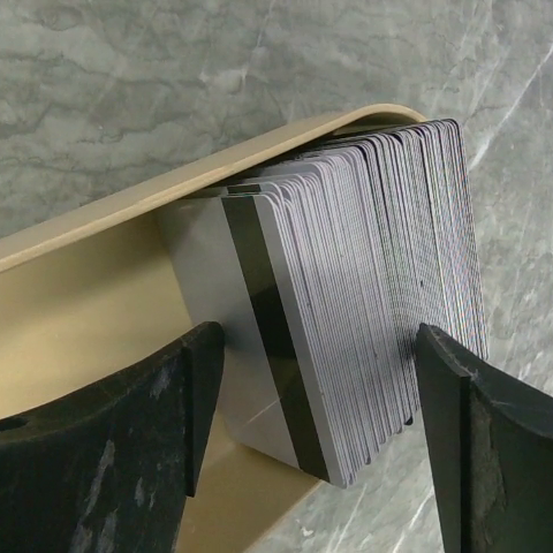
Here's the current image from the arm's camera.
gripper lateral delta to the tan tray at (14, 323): 8.1 cm to the left.
